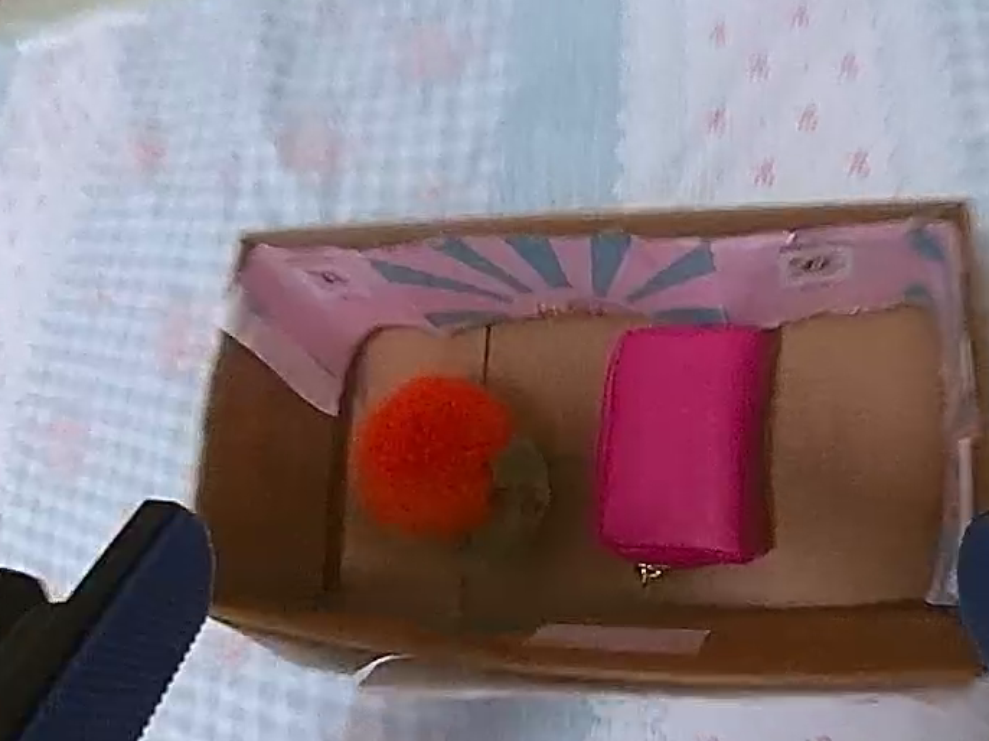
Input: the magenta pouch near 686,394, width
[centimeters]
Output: I'd put it at 7.0 cm.
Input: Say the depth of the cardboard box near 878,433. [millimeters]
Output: The depth is 367 mm.
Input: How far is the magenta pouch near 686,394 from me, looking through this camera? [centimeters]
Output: Maybe 36.4 cm.
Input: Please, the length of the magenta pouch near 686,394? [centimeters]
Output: It's about 10.1 cm long.
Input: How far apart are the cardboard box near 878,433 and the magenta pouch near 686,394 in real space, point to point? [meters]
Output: Best guess: 0.088 m.
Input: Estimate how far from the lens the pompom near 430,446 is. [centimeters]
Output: 37.9 cm from the camera.
